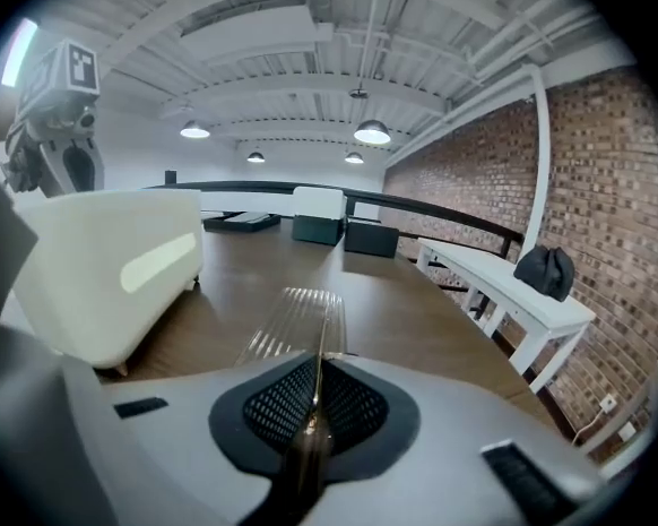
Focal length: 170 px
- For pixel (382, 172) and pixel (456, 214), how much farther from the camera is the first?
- About 3.75 meters
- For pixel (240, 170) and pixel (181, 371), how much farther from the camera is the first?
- About 4.59 meters
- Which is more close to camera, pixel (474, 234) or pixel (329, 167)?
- Pixel (474, 234)
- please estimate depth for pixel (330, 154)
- About 4.67 meters
